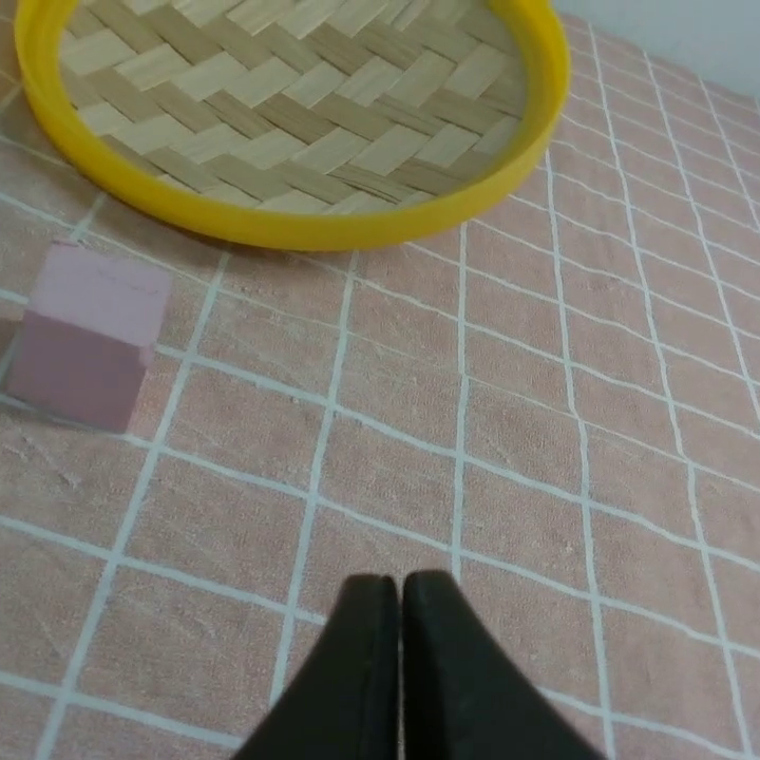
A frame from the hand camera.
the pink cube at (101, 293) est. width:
1.3 inches.
